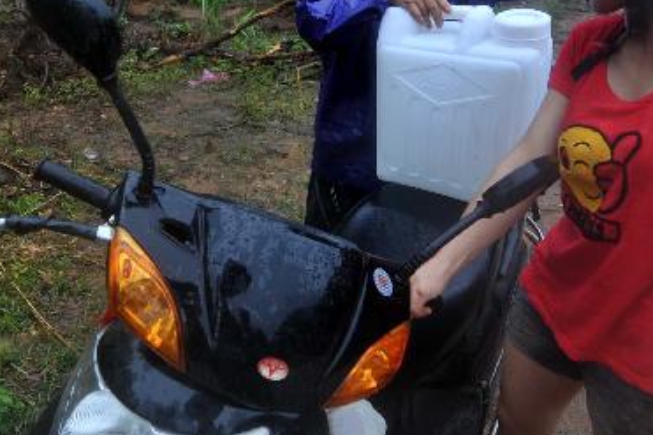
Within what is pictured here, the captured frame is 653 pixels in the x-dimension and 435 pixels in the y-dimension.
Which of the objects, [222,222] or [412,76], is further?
[412,76]

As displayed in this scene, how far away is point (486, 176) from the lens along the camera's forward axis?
1.97 meters

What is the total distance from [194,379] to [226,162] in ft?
10.4

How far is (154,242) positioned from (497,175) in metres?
0.96

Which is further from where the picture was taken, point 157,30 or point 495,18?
point 157,30

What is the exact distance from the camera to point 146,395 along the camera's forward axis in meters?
1.20

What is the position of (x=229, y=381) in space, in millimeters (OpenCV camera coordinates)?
(-180, 285, 1192)

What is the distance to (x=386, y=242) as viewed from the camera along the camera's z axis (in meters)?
1.97

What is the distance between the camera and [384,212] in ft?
6.75

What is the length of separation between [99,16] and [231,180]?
3.07 meters

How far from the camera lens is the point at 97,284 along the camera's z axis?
9.98ft

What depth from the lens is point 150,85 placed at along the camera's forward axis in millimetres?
5355

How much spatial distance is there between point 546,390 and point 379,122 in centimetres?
85

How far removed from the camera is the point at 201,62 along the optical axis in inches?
234

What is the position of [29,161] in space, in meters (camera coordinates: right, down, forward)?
(-1.83, -0.34, 3.81)

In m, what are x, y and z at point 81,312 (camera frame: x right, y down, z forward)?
(-1.09, 0.42, 2.85)

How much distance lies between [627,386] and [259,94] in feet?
13.8

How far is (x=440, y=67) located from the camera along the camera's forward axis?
189 centimetres

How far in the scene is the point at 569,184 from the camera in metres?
1.57

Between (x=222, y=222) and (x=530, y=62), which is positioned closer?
(x=222, y=222)

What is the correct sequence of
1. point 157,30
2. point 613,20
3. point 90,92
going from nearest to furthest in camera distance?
1. point 613,20
2. point 90,92
3. point 157,30

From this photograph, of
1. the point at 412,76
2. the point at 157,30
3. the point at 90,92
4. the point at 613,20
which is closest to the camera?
the point at 613,20

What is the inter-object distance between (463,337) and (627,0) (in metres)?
1.01
